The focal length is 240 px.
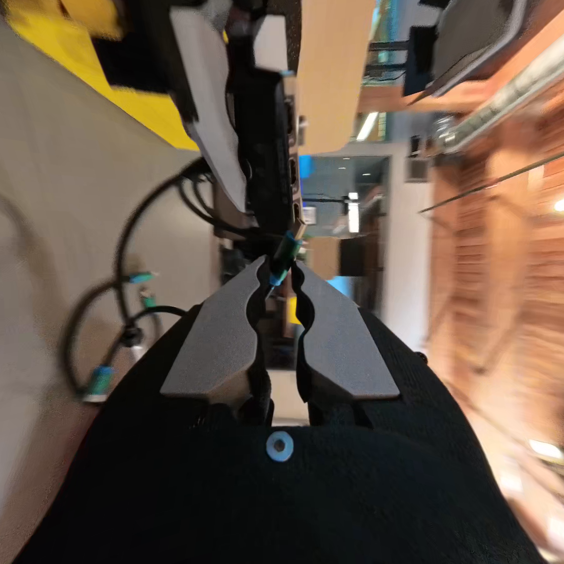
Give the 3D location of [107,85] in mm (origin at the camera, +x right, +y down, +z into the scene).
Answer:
(-190, -214, 257)

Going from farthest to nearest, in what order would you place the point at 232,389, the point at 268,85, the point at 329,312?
the point at 268,85
the point at 329,312
the point at 232,389

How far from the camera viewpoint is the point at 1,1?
0.180 meters

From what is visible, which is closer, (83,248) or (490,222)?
(83,248)

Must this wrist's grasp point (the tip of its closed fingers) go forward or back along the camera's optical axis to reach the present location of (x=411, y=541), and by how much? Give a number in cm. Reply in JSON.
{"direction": "back", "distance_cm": 11.5}

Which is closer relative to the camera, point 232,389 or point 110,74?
point 232,389

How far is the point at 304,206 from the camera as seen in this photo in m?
2.832

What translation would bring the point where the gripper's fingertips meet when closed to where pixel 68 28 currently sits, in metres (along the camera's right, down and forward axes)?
(-0.163, -0.181, 0.028)

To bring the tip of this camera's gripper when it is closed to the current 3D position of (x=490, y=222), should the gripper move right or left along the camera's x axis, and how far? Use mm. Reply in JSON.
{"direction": "right", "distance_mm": 2315}

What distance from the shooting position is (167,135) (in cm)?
38.6

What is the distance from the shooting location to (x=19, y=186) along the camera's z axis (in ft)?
0.661

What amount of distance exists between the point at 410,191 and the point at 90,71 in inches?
175.26

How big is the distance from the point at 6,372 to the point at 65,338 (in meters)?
0.051

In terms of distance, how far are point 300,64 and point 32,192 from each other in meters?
0.554

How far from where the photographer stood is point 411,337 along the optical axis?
4.040 m

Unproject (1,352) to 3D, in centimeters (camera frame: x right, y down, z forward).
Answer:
(-22.7, 5.7, 19.2)

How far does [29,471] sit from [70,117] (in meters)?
0.343

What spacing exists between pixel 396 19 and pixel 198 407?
18.791ft

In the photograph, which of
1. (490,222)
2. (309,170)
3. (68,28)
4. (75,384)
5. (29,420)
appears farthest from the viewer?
(490,222)

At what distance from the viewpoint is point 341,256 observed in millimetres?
1827

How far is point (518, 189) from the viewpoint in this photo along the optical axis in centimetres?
254.0

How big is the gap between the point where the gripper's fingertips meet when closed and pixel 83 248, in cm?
24.7

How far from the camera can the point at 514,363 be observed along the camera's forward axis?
266.3 centimetres

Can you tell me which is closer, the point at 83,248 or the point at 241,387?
the point at 241,387

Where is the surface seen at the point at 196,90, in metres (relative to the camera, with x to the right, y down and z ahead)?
(-0.044, -0.098, 0.121)

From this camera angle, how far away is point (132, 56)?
0.125m

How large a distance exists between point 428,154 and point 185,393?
469.6cm
